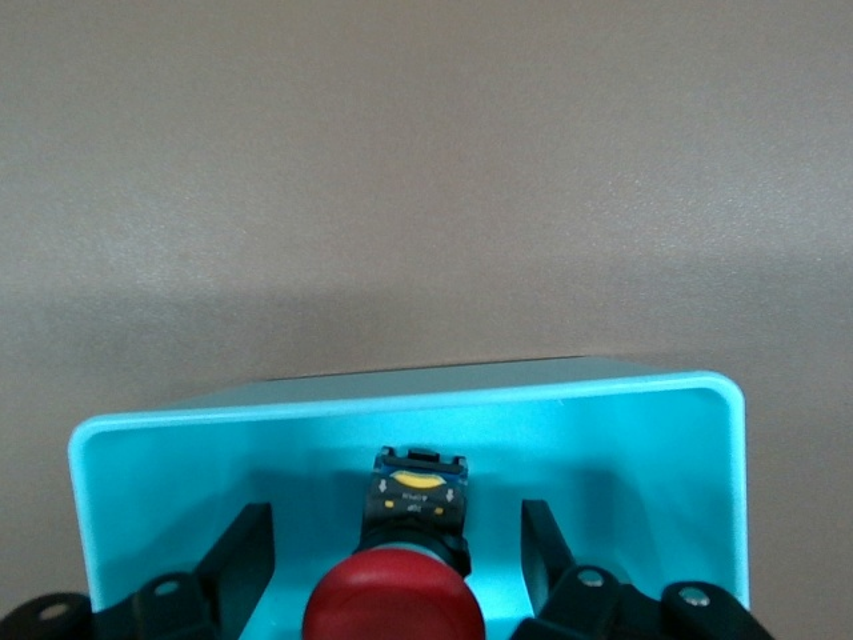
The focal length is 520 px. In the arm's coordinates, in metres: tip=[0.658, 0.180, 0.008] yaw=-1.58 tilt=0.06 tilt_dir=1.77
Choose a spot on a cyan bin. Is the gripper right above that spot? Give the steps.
Cyan bin: pixel (667, 440)
Spot straight below the gripper: (403, 501)
Gap right in the image ≈ 0.075 m
Gap up in the image ≈ 0.034 m
Image right, in the arm's axes = (cos(yaw), sin(yaw)) = (cos(-1.58), sin(-1.58)) = (-0.009, -1.000)
Image up, in the arm's axes = (-sin(yaw), cos(yaw)) = (1.000, -0.009)
Move = gap right × image right + gap up × image up = 0.075 × (-0.009, -1.000) + 0.034 × (1.000, -0.009) = (0.033, -0.075) m
New position = tip + move = (0.658, 0.180) + (0.033, -0.075) = (0.691, 0.105) m
Length of the move = √(0.033² + (-0.075)²) = 0.082 m
Lined up (within 0.02 m)? 0.082 ≥ 0.02, so no
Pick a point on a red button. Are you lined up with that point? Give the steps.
Red button: pixel (395, 607)
Spot straight below the gripper: (403, 501)
Gap right in the image ≈ 0.008 m
Gap up in the image ≈ 0.012 m, after correcting for the viewing angle (in raw pixels, the point is below the landing spot)
Image right, in the arm's axes = (cos(yaw), sin(yaw)) = (cos(-1.58), sin(-1.58)) = (-0.009, -1.000)
Image up, in the arm's axes = (-sin(yaw), cos(yaw)) = (1.000, -0.009)
Move = gap right × image right + gap up × image up = 0.008 × (-0.009, -1.000) + 0.012 × (1.000, -0.009) = (0.012, -0.008) m
New position = tip + move = (0.658, 0.180) + (0.012, -0.008) = (0.670, 0.172) m
Length of the move = √(0.012² + (-0.008)²) = 0.014 m
Lined up (within 0.02 m)? 0.014 < 0.02, so yes
